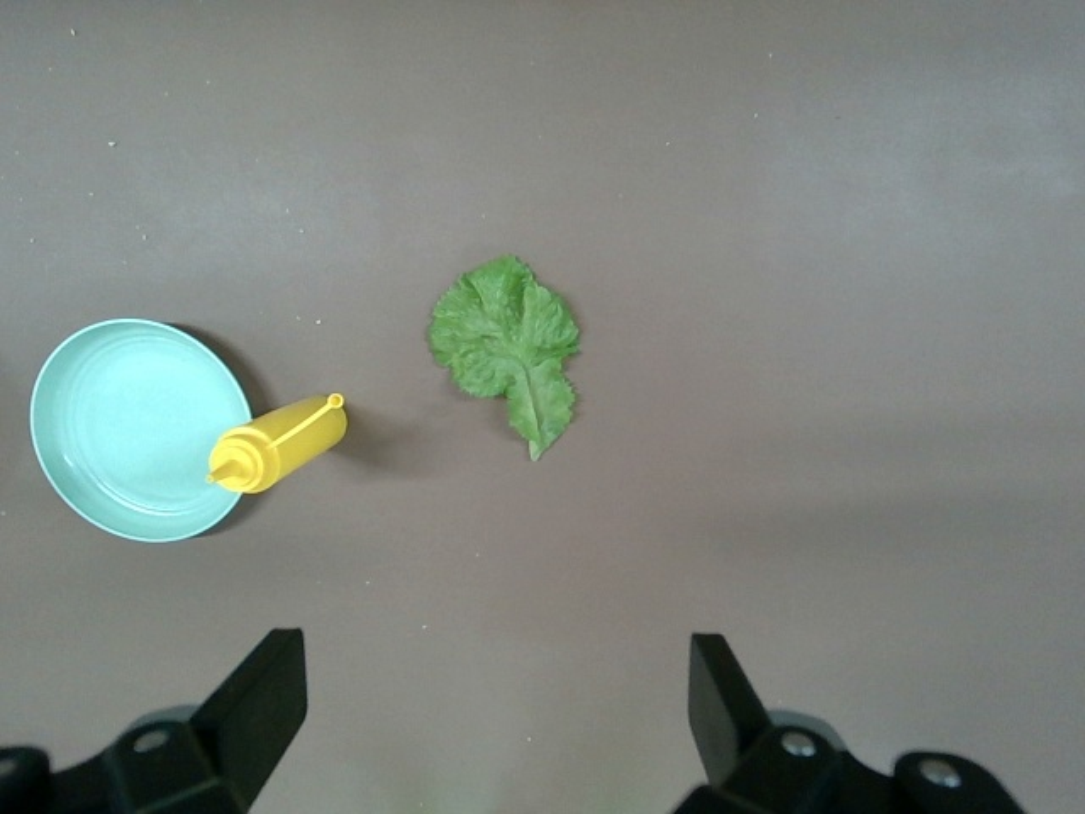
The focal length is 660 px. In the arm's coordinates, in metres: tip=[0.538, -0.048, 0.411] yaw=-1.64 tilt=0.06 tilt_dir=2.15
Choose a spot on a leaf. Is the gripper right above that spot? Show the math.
Leaf: pixel (502, 331)
Going straight down, the gripper lands at: (552, 408)
Error right in the image ≈ -0.041 m
Error up in the image ≈ 0.065 m
Image right, in the arm's axes = (cos(yaw), sin(yaw)) = (cos(-1.64), sin(-1.64)) = (-0.069, -0.998)
Image up, in the arm's axes = (-sin(yaw), cos(yaw)) = (0.998, -0.069)
Move = error right × image right + error up × image up = -0.041 × (-0.069, -0.998) + 0.065 × (0.998, -0.069) = (0.068, 0.036) m
Target = tip + move = (0.538, -0.048) + (0.068, 0.036) = (0.606, -0.012) m
Length of the move = √(0.068² + 0.036²) = 0.077 m
Lined up (within 0.02 m)? 0.077 ≥ 0.02, so no
